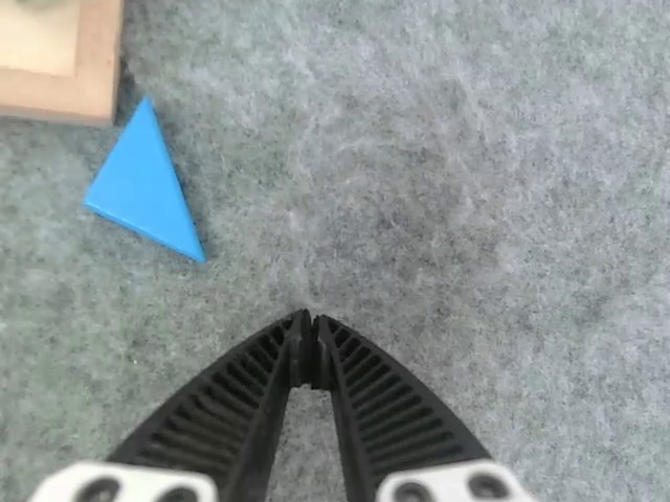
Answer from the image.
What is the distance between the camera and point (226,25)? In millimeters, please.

155 millimeters.

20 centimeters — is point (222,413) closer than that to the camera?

Yes.

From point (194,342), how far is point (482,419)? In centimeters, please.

About 10.3 centimeters.

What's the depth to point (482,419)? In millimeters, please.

Roughly 167 millimeters from the viewpoint.

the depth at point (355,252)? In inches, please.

It's roughly 6.3 inches from the lens.

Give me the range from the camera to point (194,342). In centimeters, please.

13.8 centimeters.

